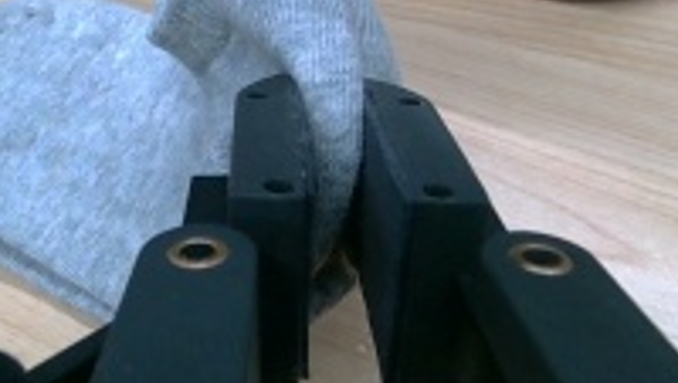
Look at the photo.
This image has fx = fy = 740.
Input: From this vantage point, how far off is the spot at (11, 293) (centimeters)?
Output: about 15.7 centimeters
Input: How far is the spot at (510, 147) from where the picture was taken (centimeters)?
Output: about 16.9 centimeters
Input: Please report the distance between the lens and the spot at (32, 344). I need it in centimeters.
Output: about 14.7 centimeters
Input: farther from camera: the spot at (211, 69) than the spot at (598, 289)? True or false?
Output: true
